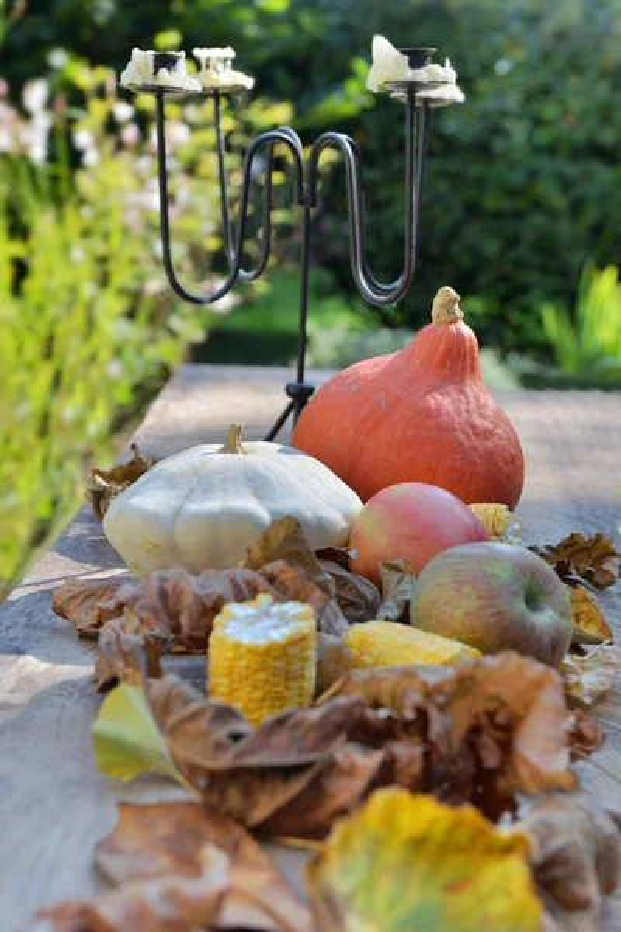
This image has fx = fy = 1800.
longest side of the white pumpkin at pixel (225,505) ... 14.8 cm
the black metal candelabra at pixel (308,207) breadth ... 24.4 cm
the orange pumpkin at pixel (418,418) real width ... 14.3 cm
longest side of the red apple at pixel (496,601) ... 8.6 cm
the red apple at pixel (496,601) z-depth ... 96.1 cm
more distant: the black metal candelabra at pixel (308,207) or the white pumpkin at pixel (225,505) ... The black metal candelabra
